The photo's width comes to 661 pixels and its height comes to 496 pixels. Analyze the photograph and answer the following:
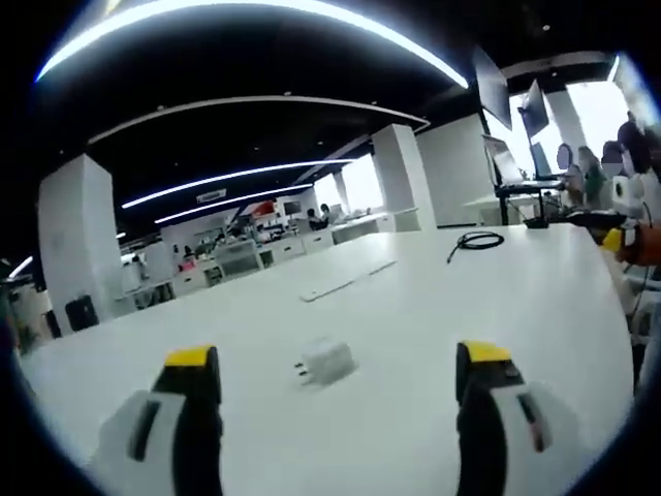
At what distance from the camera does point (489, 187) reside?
3.718 meters

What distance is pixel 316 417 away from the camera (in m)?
0.158

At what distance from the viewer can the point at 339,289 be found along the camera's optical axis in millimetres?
511

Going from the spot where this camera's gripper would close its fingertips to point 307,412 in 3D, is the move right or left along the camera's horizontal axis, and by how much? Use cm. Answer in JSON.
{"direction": "left", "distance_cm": 2.4}

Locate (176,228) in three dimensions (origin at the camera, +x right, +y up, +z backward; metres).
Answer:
(-4.447, 0.499, -4.931)

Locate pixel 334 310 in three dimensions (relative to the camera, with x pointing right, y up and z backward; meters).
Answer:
(-0.001, -0.122, -0.404)

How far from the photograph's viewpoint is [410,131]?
4278mm

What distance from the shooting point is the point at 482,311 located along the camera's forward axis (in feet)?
0.808

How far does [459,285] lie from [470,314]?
0.106m

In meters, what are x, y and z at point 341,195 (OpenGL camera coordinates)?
(0.202, 1.492, -6.288)

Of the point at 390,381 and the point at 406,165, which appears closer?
the point at 390,381

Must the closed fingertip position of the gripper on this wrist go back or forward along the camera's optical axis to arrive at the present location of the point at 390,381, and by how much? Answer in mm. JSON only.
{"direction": "forward", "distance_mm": 63}

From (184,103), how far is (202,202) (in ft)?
12.212

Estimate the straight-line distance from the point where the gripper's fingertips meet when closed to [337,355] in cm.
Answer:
11.5

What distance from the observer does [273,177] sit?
5.603 m

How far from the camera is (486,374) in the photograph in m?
0.061

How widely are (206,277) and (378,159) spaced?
13.985 feet

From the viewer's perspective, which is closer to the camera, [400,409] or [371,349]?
[400,409]

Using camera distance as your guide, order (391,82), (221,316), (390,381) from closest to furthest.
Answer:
(390,381) < (221,316) < (391,82)

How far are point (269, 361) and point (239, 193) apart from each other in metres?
6.087

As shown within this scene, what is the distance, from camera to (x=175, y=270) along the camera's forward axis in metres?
1.901

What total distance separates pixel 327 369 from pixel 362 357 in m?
0.050

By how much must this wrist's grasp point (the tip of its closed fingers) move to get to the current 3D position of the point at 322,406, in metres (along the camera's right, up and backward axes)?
(-0.009, -0.107, -0.048)

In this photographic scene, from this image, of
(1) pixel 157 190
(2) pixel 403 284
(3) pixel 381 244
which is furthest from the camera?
(1) pixel 157 190

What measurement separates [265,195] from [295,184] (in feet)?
3.084

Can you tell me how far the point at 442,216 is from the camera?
4.952 m

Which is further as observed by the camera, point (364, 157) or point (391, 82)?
point (364, 157)
